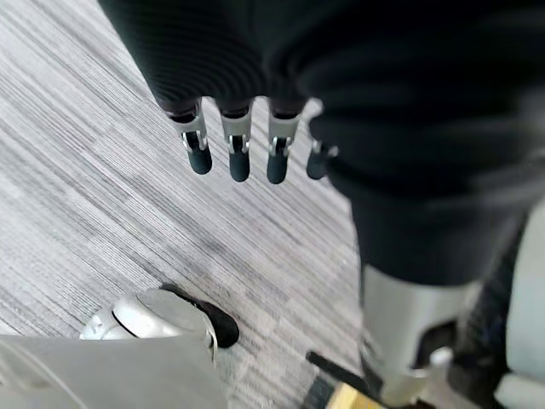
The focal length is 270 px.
Prompt: What's the z-distance of the surface at (524, 151) from the camera?
Response: 4.1 centimetres

Prompt: For this image, determine the depth of the surface at (313, 345).
Response: 52.5 centimetres

Prompt: Out of the surface at (85, 20) and the surface at (364, 322), which is closer in?
Response: The surface at (364, 322)

